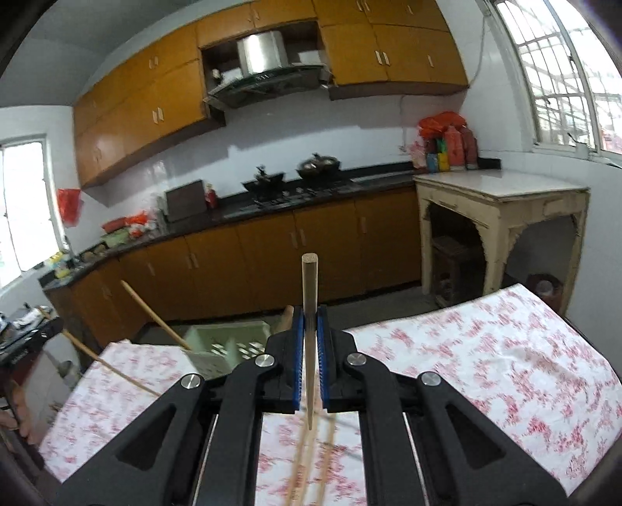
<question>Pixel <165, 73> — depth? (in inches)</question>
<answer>Approximately 47.5 inches</answer>
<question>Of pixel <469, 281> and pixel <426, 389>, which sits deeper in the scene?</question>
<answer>Pixel <469, 281></answer>
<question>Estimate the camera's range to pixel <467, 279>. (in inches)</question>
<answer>Approximately 46.4 inches</answer>
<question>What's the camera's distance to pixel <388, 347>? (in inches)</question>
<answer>Approximately 16.4 inches</answer>
